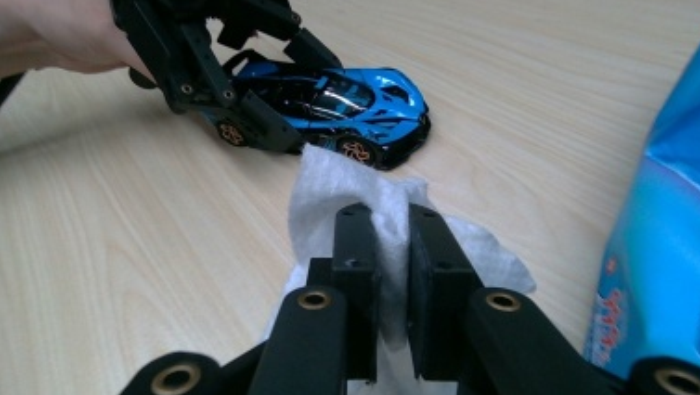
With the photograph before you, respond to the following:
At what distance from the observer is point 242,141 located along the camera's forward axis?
0.862ft

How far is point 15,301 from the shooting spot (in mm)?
209

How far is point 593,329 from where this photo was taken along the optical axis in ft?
0.46

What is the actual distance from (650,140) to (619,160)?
0.197ft

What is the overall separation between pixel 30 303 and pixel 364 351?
8.52 inches

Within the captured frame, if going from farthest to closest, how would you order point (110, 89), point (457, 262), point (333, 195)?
point (110, 89)
point (333, 195)
point (457, 262)

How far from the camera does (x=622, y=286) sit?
0.12m

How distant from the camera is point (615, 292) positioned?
0.13m

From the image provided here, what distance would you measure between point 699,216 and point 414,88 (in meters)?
0.16

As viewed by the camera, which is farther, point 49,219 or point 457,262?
point 49,219

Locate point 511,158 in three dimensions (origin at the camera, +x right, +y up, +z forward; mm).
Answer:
(89, 22, 225)

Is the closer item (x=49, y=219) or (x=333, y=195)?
(x=333, y=195)

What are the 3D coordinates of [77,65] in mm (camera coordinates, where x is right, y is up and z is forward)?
(-180, 87, 264)

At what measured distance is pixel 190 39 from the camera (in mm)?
214

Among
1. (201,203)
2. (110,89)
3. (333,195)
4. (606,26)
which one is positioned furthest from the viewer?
(110,89)

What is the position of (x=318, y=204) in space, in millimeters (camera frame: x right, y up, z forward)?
(-9, -2, 112)

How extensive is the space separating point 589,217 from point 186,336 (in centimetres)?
19.4

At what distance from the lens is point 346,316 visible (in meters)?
0.07

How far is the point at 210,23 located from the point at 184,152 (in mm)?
235

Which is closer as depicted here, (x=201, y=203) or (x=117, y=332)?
(x=117, y=332)

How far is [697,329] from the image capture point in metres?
0.09

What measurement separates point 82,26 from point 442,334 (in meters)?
0.27

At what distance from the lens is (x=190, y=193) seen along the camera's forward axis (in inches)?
9.74
